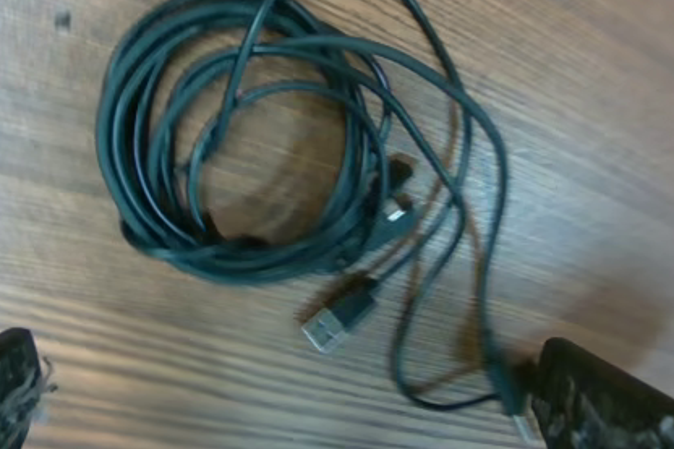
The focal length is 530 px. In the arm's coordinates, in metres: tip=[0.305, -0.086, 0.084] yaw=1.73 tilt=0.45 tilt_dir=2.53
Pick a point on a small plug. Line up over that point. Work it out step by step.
Small plug: at (349, 305)
Where the gripper would land: (205, 233)
Offset right in the picture: about 0.056 m
Offset up in the picture: about -0.032 m
Picture right, in the arm's axes = (cos(yaw), sin(yaw)) = (cos(1.73), sin(1.73)) = (-0.159, 0.987)
Picture up, in the arm's axes = (-sin(yaw), cos(yaw)) = (-0.987, -0.159)
Move = offset right * picture right + offset up * picture up = 0.056 * (-0.159, 0.987) + (-0.032) * (-0.987, -0.159) = (0.023, 0.060) m
Target = tip + move = (0.305, -0.086) + (0.023, 0.060) = (0.328, -0.026) m
Distance to move = sqrt(0.023^2 + 0.060^2) = 0.064 m
Lined up to begin with (within 0.02 m)? 0.064 >= 0.02, so no
